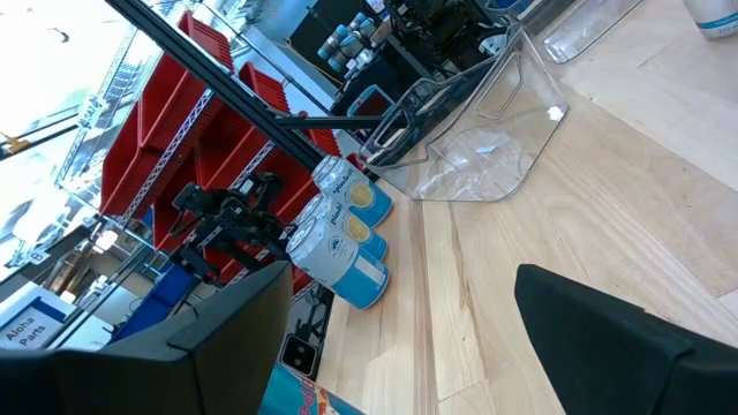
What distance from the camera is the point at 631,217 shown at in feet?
0.84

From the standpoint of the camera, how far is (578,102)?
0.40m

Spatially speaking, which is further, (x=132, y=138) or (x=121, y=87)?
(x=121, y=87)

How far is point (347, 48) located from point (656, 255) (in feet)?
11.26

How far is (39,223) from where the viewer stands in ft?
11.69

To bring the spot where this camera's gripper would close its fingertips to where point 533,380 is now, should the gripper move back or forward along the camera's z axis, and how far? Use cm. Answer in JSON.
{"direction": "forward", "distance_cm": 12.7}

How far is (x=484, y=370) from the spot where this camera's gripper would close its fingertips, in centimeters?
20.2

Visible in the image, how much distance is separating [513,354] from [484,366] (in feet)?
0.08

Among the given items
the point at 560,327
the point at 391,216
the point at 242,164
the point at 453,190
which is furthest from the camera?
the point at 242,164

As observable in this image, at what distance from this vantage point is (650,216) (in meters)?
0.25

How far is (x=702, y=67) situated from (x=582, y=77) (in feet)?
0.43

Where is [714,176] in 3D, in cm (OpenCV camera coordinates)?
(21.5, -2.0, 23.1)

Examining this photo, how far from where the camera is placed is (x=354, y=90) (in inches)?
131.98

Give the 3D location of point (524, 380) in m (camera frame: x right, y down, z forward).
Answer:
(0.100, 0.112, 0.241)

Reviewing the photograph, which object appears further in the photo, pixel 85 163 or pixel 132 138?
pixel 85 163

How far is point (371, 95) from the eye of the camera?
3.38 m

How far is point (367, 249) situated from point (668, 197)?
33.1 centimetres

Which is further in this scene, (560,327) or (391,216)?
(391,216)

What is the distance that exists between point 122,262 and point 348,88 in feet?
8.71

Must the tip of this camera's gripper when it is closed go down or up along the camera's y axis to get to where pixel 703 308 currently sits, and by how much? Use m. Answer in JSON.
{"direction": "down", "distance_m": 0.033}

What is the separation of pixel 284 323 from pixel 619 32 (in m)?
0.50

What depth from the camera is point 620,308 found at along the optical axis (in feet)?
0.25

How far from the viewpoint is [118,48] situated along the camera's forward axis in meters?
3.29

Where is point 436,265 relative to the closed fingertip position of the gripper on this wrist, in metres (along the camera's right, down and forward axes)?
(0.061, 0.043, 0.298)

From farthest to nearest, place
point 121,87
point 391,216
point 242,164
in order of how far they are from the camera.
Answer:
point 121,87 → point 242,164 → point 391,216

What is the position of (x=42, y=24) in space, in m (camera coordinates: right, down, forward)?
(-2.863, -1.610, 3.231)

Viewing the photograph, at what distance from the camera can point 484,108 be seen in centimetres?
57.9
